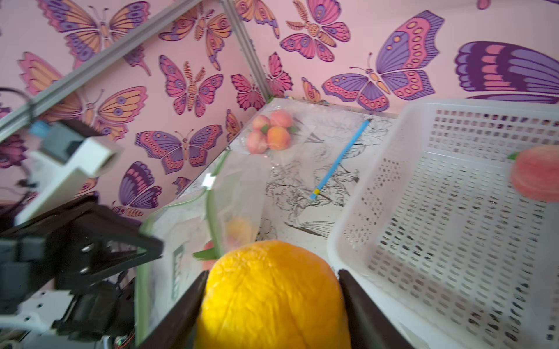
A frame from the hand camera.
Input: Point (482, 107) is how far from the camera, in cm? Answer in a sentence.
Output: Point (482, 107) is at a depth of 32.5 centimeters.
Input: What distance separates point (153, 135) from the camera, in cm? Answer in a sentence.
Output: In camera coordinates, point (153, 135) has a depth of 64.4 centimeters.
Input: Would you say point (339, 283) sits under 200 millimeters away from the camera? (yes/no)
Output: Yes.
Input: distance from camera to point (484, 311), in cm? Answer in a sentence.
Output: From the lens, point (484, 311) is about 26.1 centimeters away.
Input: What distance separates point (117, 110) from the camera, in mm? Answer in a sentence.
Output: Looking through the camera, point (117, 110) is about 562 millimeters away.
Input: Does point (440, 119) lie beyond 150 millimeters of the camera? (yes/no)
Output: Yes.
